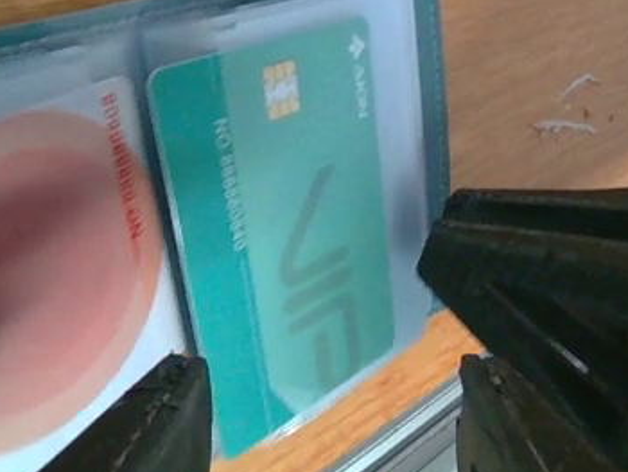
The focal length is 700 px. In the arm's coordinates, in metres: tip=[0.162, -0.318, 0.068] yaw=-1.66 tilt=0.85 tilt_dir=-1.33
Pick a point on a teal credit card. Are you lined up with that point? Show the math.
Teal credit card: at (266, 126)
Where the gripper would land if lowered straight down: (142, 293)
Offset right in the image ≈ 0.027 m
Offset up in the image ≈ 0.028 m
Image right, in the arm's axes = (cos(yaw), sin(yaw)) = (cos(-1.66), sin(-1.66)) = (-0.089, -0.996)
Image up, in the arm's axes = (-sin(yaw), cos(yaw)) = (0.996, -0.089)
Move = offset right × image right + offset up × image up = 0.027 × (-0.089, -0.996) + 0.028 × (0.996, -0.089) = (0.025, -0.029) m
Target = tip + move = (0.162, -0.318) + (0.025, -0.029) = (0.187, -0.347) m
Distance to move = √(0.025² + (-0.029)²) = 0.038 m
Lined up (within 0.02 m)? 0.038 ≥ 0.02, so no
